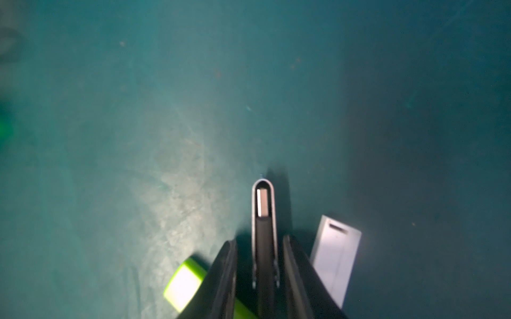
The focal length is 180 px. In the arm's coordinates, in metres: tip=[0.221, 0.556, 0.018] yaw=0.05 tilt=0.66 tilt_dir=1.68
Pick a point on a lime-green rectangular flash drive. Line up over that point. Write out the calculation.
Lime-green rectangular flash drive: at (183, 285)
Where the gripper would land: (255, 255)
Error right in the picture ≈ -0.036 m
Error up in the picture ≈ -0.012 m
Picture right, in the arm's axes = (cos(yaw), sin(yaw)) = (cos(0.05), sin(0.05)) = (0.999, 0.050)
Picture up, in the arm's axes = (-sin(yaw), cos(yaw)) = (-0.050, 0.999)
Move = error right · picture right + error up · picture up = -0.036 · (0.999, 0.050) + (-0.012) · (-0.050, 0.999) = (-0.035, -0.014) m
New position = tip + move = (0.221, 0.556) + (-0.035, -0.014) = (0.186, 0.542) m
Distance to move = √((-0.035)² + (-0.014)²) = 0.038 m
Lined up already (within 0.02 m)? 0.038 ≥ 0.02, so no
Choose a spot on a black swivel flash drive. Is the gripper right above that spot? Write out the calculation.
Black swivel flash drive: at (263, 235)
Where the gripper would land: (255, 255)
Error right in the picture ≈ 0.004 m
Error up in the picture ≈ 0.011 m
Picture right, in the arm's axes = (cos(yaw), sin(yaw)) = (cos(0.05), sin(0.05)) = (0.999, 0.050)
Picture up, in the arm's axes = (-sin(yaw), cos(yaw)) = (-0.050, 0.999)
Move = error right · picture right + error up · picture up = 0.004 · (0.999, 0.050) + 0.011 · (-0.050, 0.999) = (0.003, 0.011) m
New position = tip + move = (0.221, 0.556) + (0.003, 0.011) = (0.224, 0.567) m
Distance to move = √(0.003² + 0.011²) = 0.011 m
Lined up (within 0.02 m)? 0.011 < 0.02, so yes
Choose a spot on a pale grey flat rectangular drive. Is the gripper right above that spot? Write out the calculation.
Pale grey flat rectangular drive: at (336, 256)
Where the gripper would land: (255, 255)
Error right in the picture ≈ 0.042 m
Error up in the picture ≈ 0.000 m
Picture right, in the arm's axes = (cos(yaw), sin(yaw)) = (cos(0.05), sin(0.05)) = (0.999, 0.050)
Picture up, in the arm's axes = (-sin(yaw), cos(yaw)) = (-0.050, 0.999)
Move = error right · picture right + error up · picture up = 0.042 · (0.999, 0.050) + 0.000 · (-0.050, 0.999) = (0.042, 0.002) m
New position = tip + move = (0.221, 0.556) + (0.042, 0.002) = (0.263, 0.558) m
Distance to move = √(0.042² + 0.002²) = 0.042 m
Lined up (within 0.02 m)? 0.042 ≥ 0.02, so no
